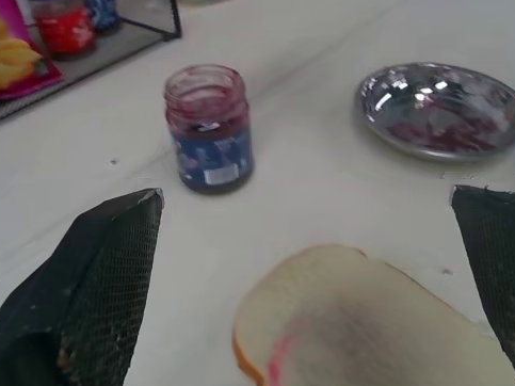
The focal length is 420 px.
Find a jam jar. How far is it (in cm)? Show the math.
Position in the image: (208, 111)
Edge pixels: (203, 65), (215, 193)
Size in the image = sqrt((215 - 203)^2 + (193 - 65)^2) = 129 px
True size: about 9.0 cm
Depth = focal length * true size / size in the image = 420 * 9.0 / 129 = 29.3 cm
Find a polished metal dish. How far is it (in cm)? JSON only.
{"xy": [434, 111], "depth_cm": 36.4}
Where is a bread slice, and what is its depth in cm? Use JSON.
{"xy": [341, 337], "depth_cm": 21.8}
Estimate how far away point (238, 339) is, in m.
0.215
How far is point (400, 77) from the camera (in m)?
0.382
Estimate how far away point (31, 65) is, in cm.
41.1
